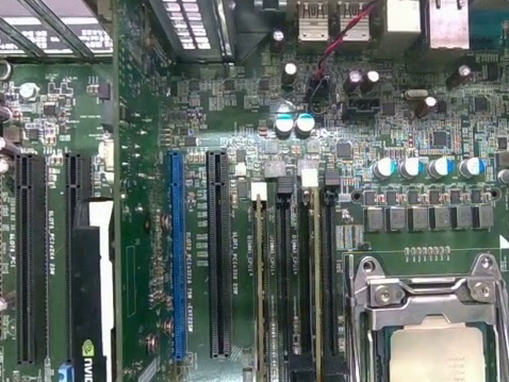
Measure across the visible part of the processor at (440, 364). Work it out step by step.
Real size: about 4.4 cm
Endpoints: (388, 367), (484, 363)
Size in pixels = sqrt((484 - 388)^2 + (367 - 363)^2) = 96 px
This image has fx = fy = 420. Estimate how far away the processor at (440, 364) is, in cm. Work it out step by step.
Depth = focal length * real size / size in pixels = 420 * 4.4 / 96 = 19.3 cm
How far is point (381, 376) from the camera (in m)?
0.19
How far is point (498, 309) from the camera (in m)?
0.19
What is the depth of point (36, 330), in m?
0.18
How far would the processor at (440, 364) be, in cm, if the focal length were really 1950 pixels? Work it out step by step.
Depth = focal length * real size / size in pixels = 1950 * 4.4 / 96 = 89.4 cm
